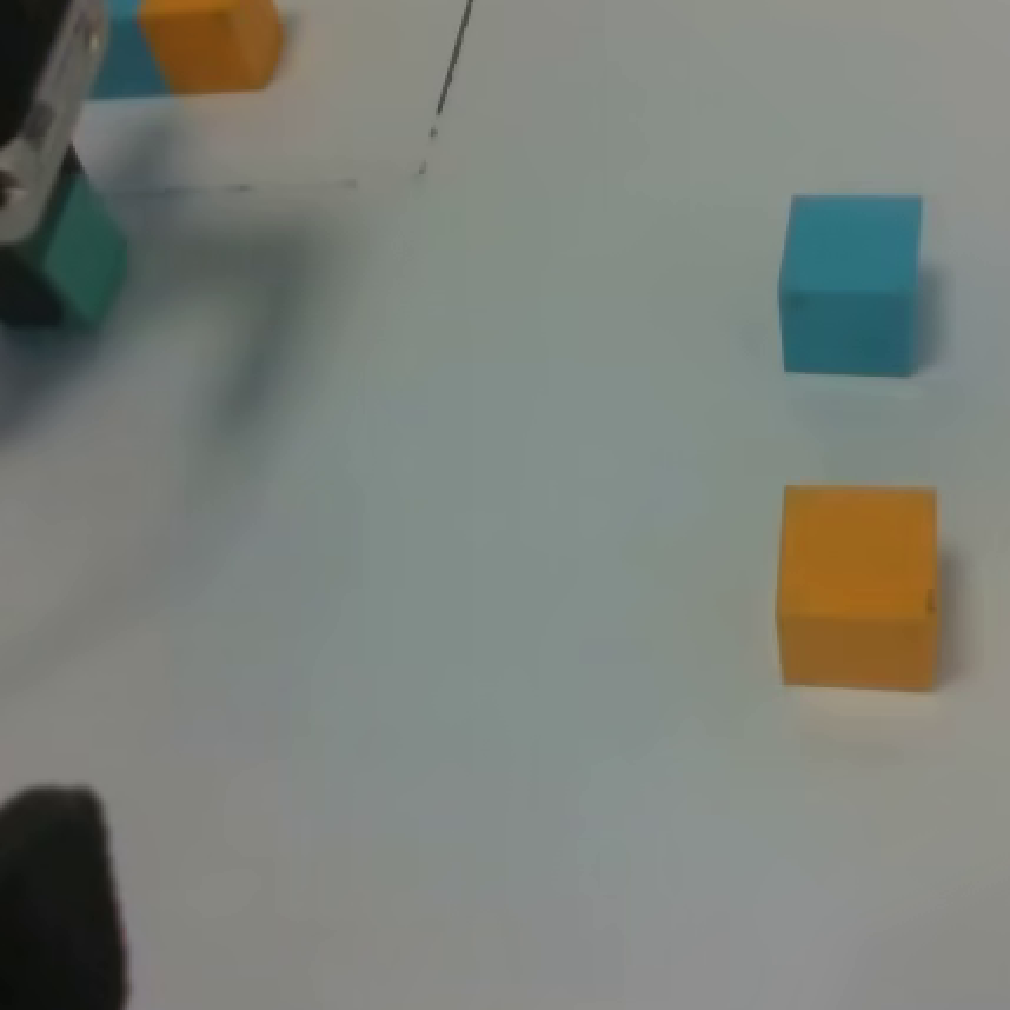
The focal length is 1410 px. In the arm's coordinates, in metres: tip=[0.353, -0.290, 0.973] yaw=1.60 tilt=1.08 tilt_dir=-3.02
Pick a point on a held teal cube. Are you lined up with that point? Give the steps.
Held teal cube: at (64, 253)
Where the gripper would land if lowered straight down: below the picture
Offset right in the picture ≈ -0.204 m
Offset up in the picture ≈ 0.304 m
Picture right, in the arm's axes = (cos(yaw), sin(yaw)) = (cos(1.60), sin(1.60)) = (-0.029, 1.000)
Picture up, in the arm's axes = (-sin(yaw), cos(yaw)) = (-1.000, -0.029)
Move = offset right × picture right + offset up × picture up = -0.204 × (-0.029, 1.000) + 0.304 × (-1.000, -0.029) = (-0.298, -0.213) m
Goal = tip + move = (0.353, -0.290) + (-0.298, -0.213) = (0.055, -0.503) m
Distance to move = √((-0.298)² + (-0.213)²) = 0.366 m
Lined up (within 0.02 m)? 0.366 ≥ 0.02, so no
